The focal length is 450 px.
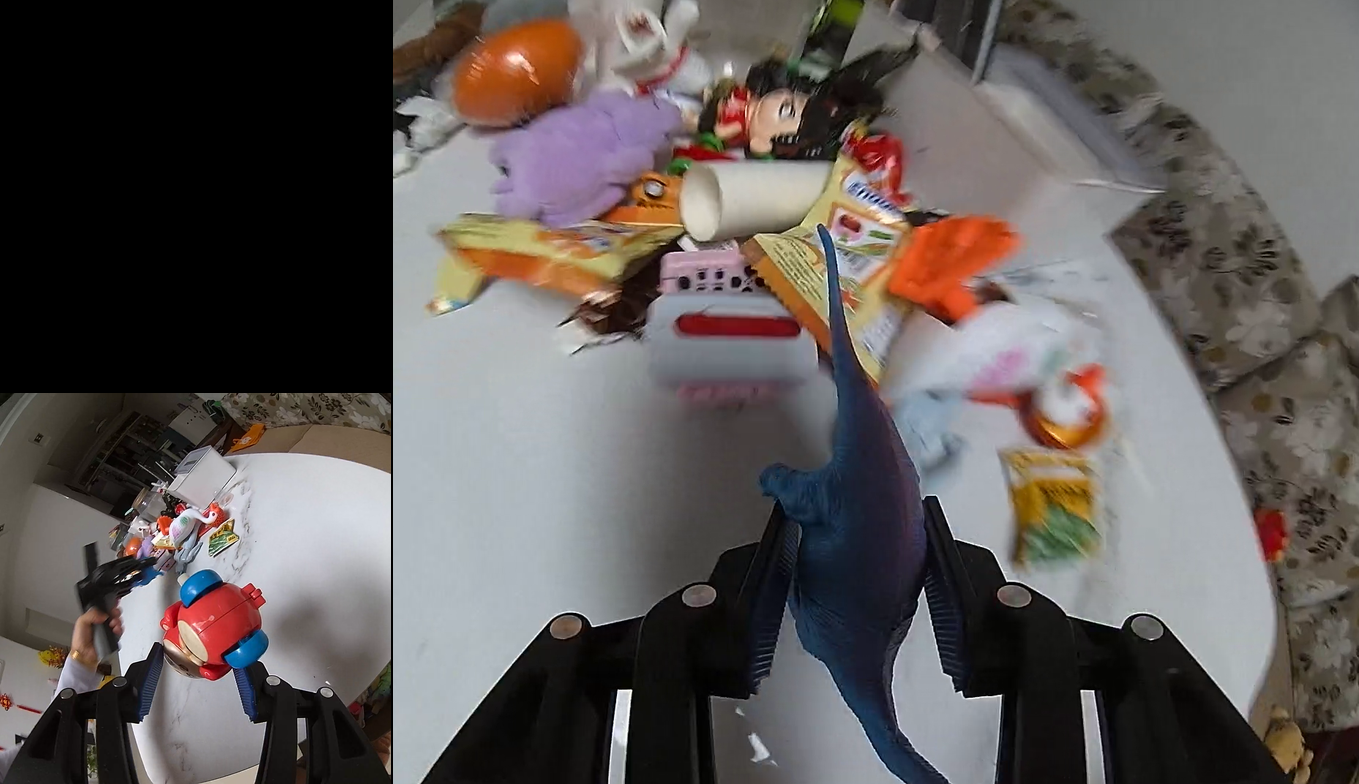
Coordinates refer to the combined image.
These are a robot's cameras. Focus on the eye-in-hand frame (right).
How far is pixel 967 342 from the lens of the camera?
19.2 centimetres

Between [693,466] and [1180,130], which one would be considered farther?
[1180,130]

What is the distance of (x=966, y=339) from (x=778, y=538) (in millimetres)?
127

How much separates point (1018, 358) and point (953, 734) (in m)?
0.181

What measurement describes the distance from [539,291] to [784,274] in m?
0.132

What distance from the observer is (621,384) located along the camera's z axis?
0.175m

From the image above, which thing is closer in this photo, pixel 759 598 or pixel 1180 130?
pixel 759 598

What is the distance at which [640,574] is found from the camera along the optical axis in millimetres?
147

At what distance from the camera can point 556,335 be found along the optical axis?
0.171 meters

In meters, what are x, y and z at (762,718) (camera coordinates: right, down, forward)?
(-0.043, 0.128, 0.139)

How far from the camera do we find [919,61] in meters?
0.249

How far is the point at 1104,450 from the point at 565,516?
301 mm

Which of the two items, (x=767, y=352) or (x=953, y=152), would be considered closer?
(x=767, y=352)

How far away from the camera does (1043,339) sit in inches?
8.25

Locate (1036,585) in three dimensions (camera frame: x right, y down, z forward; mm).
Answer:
(84, 100, 208)

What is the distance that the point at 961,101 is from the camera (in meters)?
0.241

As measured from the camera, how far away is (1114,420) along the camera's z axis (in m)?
0.286
